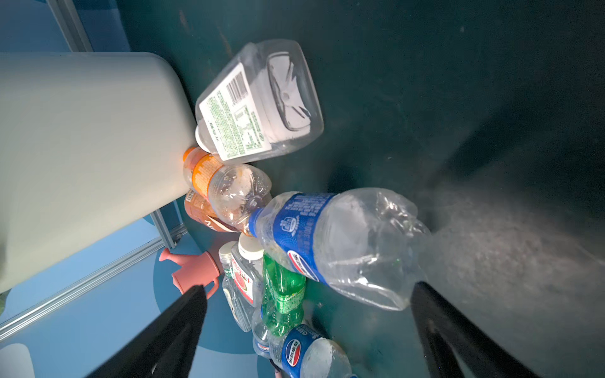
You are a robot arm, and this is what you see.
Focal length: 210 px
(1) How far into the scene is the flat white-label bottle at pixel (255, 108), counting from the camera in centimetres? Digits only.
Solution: 12.9
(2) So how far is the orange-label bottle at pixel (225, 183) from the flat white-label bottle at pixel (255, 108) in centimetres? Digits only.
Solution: 10.4
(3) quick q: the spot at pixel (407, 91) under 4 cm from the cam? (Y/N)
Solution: N.
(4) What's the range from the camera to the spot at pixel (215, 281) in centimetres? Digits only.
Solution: 72.9
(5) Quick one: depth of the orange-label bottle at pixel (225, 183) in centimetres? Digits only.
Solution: 20.9
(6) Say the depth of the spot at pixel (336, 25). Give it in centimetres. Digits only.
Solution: 11.8
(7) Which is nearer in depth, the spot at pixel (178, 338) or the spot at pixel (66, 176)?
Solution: spot at pixel (178, 338)
